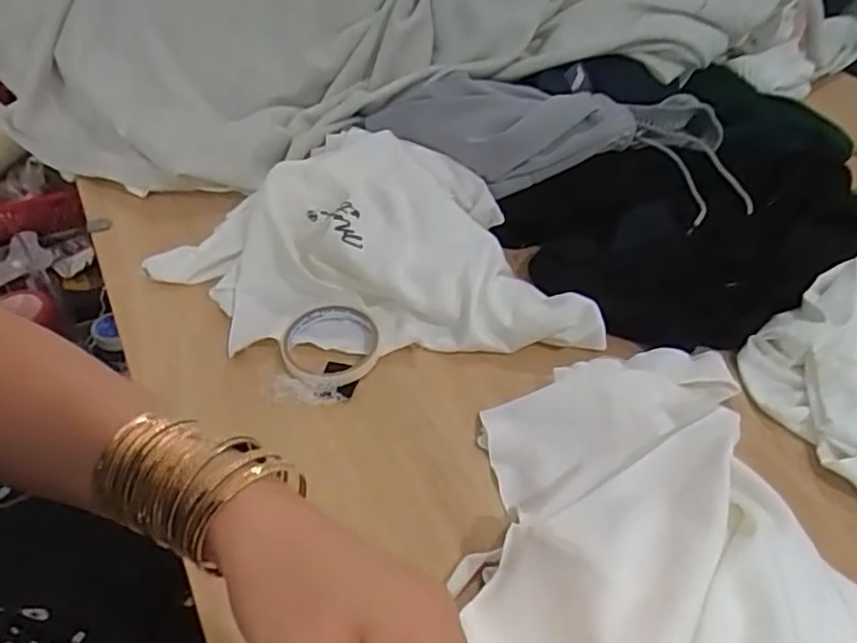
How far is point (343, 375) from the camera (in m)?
0.555
